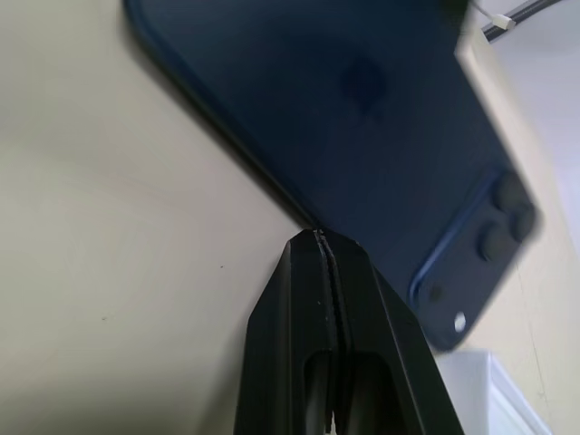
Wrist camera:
Taking depth into account, what's the distance between the surface at x=336, y=416 and the surface at x=317, y=193? 5.7 cm.
what is distance of the surface at x=317, y=193 to the camera 10.2 cm.
Tell me the distance between the camera and the surface at x=220, y=341. 8.1 cm.
Guess how far the surface at x=378, y=367 is from the lens. 5.6 cm.
How much is the distance from the surface at x=339, y=406 to the surface at x=486, y=180? 14.1 cm.
camera to the surface at x=241, y=233 distance pls 9.0 cm.
